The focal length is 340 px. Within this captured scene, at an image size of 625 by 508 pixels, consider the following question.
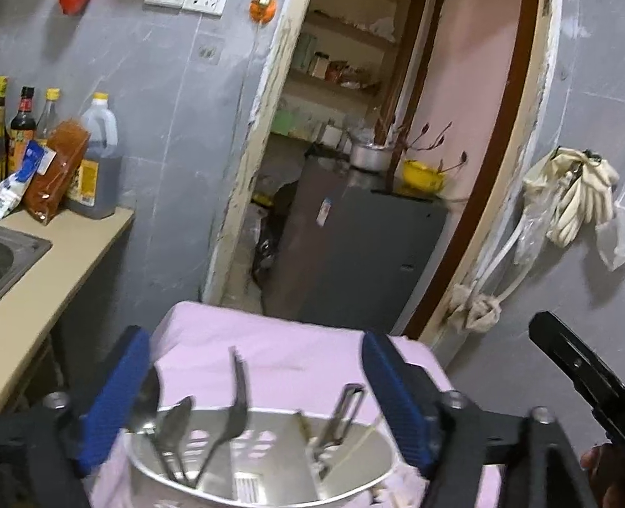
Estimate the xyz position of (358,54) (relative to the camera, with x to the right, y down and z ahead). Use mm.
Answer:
(327, -1219, 1850)

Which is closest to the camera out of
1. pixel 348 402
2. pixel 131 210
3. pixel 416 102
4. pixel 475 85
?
pixel 348 402

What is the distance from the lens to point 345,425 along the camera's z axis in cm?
24.1

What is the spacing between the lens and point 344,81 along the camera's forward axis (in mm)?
1862

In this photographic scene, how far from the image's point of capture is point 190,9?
0.525 m

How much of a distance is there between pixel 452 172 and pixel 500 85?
0.444 m

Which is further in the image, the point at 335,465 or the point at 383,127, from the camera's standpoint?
the point at 383,127

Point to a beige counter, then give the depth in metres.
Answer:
(40, 321), 0.321 metres

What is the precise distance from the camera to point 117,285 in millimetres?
762

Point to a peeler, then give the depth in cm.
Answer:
(342, 412), 24.0 cm

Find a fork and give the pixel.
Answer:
(237, 382)

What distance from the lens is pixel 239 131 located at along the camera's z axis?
67.6 cm

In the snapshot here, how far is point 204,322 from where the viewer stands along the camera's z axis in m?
0.460

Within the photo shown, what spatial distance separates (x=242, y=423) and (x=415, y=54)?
211.8 centimetres

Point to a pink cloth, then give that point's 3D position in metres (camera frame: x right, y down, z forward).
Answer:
(289, 349), at (-0.030, 0.135, 0.473)

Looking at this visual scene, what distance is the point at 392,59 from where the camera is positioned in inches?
71.99

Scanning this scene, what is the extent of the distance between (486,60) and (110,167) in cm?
148.1

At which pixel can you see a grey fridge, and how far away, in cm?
[361,255], 129.8 cm

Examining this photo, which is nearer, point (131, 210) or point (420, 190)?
point (131, 210)

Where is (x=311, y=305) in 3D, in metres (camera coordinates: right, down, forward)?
(-0.001, 0.205, 1.359)

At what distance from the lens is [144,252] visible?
742 millimetres

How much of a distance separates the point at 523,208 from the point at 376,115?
1319 millimetres
